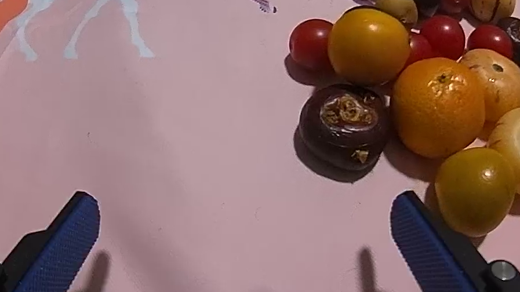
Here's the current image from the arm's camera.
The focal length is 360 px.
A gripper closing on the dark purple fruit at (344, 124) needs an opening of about 4.0 centimetres.
